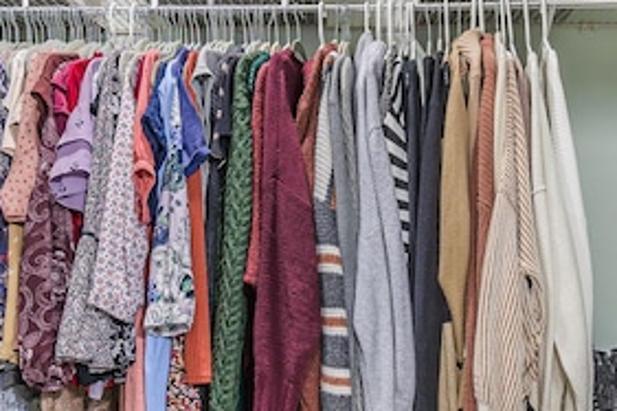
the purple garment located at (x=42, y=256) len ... 1.9 feet
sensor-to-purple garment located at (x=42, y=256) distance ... 4.2 feet
